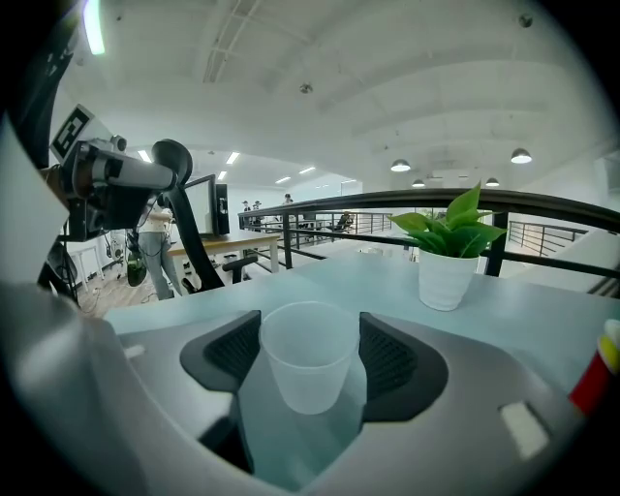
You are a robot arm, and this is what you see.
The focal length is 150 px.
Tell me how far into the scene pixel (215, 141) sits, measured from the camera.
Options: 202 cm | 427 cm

202 cm

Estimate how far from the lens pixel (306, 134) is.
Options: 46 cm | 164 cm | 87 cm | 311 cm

311 cm

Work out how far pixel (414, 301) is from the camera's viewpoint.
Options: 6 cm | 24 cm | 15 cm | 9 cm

24 cm

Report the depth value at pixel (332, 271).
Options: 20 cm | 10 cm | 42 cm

42 cm

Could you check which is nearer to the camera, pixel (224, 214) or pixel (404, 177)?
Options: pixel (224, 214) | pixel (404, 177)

pixel (224, 214)

